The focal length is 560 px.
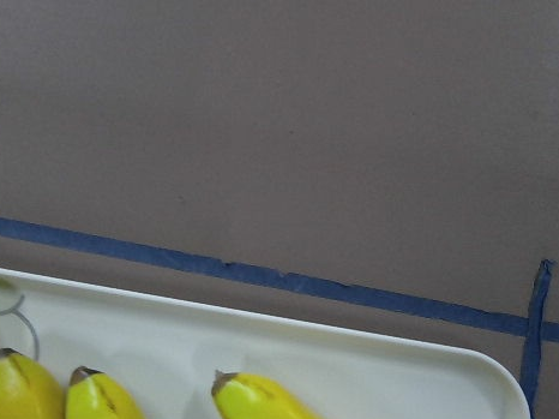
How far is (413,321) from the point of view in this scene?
0.950 ft

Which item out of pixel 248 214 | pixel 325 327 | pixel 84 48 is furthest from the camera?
pixel 84 48

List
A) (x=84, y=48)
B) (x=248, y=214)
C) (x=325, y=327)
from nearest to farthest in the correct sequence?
(x=325, y=327), (x=248, y=214), (x=84, y=48)

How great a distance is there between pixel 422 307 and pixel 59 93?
232 millimetres

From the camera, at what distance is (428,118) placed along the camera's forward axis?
0.313 m

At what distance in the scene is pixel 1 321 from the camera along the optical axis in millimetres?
289

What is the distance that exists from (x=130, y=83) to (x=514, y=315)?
24.3cm

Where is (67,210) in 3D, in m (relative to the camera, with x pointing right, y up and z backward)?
(-0.115, -0.001, -0.302)

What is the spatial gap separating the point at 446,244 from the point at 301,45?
0.137 metres

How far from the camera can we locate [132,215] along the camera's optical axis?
0.990 ft

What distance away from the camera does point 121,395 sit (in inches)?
10.22

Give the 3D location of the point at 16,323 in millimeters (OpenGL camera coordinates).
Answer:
(-139, -60, -289)

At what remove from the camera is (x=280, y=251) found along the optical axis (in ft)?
0.976

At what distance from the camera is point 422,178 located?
30.6 centimetres

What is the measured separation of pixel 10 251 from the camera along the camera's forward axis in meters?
0.298

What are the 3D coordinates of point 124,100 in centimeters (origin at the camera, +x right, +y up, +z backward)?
(-8.7, 6.1, -31.5)

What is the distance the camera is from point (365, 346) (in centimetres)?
28.2

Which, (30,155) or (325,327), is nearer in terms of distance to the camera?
(325,327)

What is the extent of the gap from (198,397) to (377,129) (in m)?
0.173

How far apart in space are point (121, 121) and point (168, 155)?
0.033 m

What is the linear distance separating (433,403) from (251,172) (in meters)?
0.154

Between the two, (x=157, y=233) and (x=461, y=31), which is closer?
(x=157, y=233)

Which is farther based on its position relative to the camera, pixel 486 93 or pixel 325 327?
pixel 486 93
